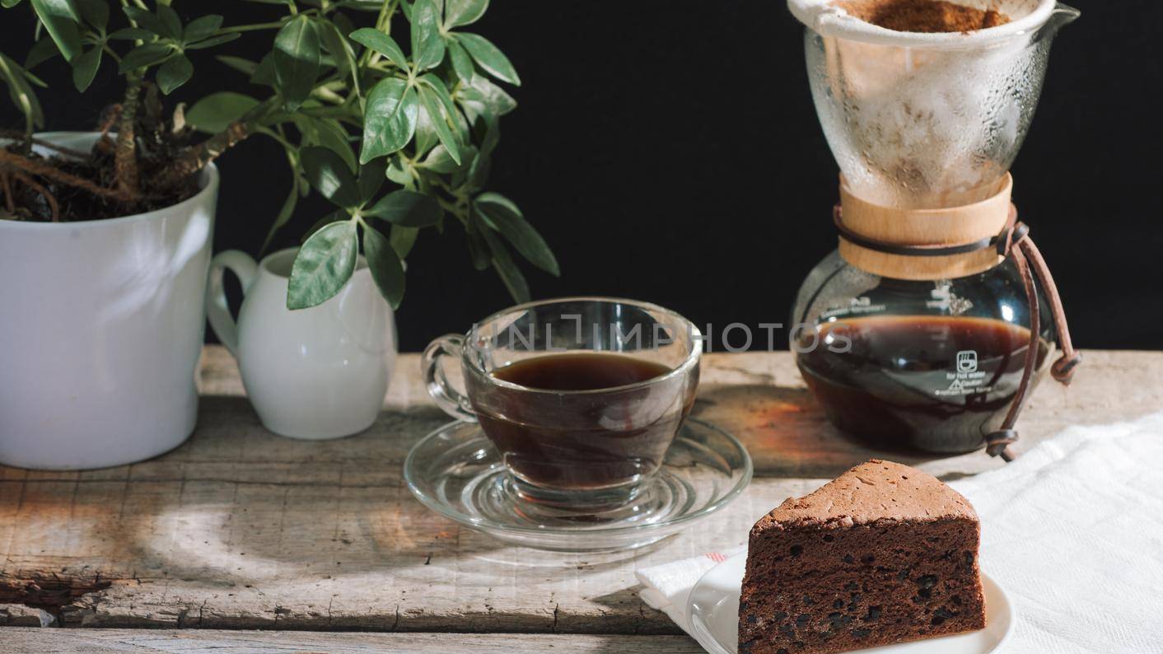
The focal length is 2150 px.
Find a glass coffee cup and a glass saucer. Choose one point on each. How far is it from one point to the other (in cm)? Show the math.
Glass coffee cup: pixel (575, 394), depth: about 83.7 cm
Glass saucer: pixel (630, 525), depth: about 85.9 cm
Gap across the image: about 5.7 cm
Depth gap = 85.9 - 83.7 = 2.2 cm
Distance = sqrt(gap across the image^2 + depth gap^2) = sqrt(5.7^2 + 2.2^2) = 6.1 cm
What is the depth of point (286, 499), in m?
0.902
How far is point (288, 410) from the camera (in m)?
0.943
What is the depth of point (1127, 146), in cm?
118.8
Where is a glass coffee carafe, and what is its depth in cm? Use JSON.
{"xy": [922, 206], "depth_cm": 90.6}
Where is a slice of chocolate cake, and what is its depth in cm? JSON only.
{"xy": [861, 567], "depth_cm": 77.9}
